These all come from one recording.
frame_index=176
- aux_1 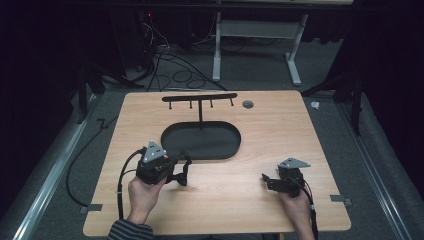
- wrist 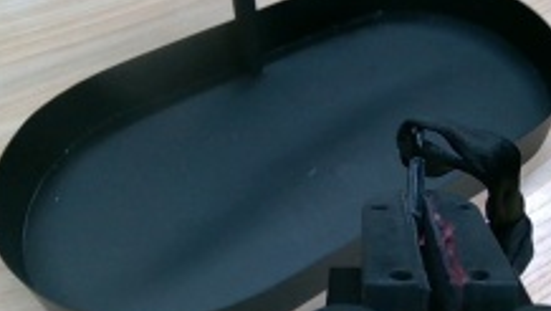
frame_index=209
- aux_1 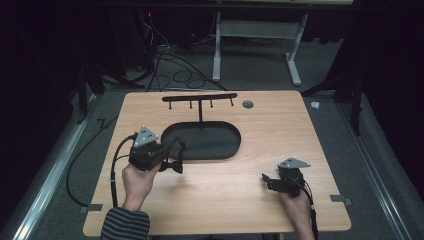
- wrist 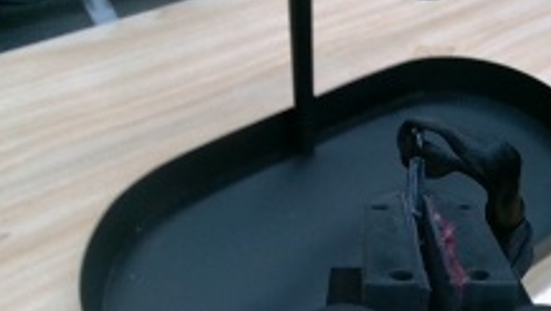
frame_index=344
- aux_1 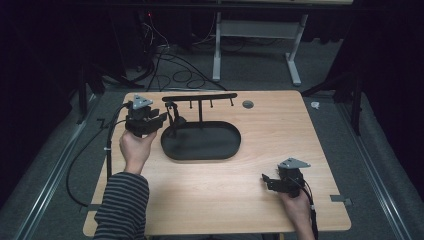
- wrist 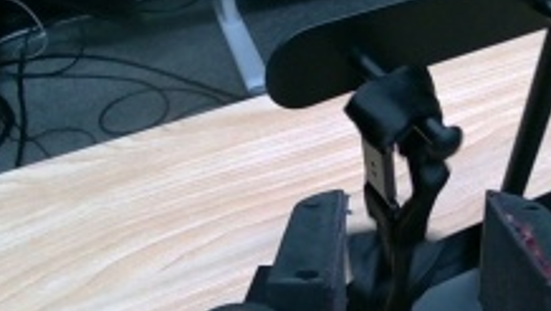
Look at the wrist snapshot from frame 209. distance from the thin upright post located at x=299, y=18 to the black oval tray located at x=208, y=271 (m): 0.136
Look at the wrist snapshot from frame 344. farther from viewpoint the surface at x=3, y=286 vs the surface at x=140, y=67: surface at x=140, y=67
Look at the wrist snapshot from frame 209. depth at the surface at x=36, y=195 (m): 0.341
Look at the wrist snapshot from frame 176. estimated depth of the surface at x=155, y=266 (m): 0.248
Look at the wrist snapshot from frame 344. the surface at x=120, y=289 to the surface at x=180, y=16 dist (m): 1.520
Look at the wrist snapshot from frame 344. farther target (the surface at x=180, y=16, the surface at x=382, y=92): surface at x=180, y=16
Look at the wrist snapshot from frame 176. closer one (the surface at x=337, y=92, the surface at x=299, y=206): surface at x=299, y=206
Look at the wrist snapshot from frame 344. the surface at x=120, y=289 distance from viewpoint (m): 0.332
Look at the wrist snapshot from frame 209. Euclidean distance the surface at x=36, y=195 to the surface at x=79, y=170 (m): 0.028
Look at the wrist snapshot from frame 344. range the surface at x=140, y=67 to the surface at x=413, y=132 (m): 1.540
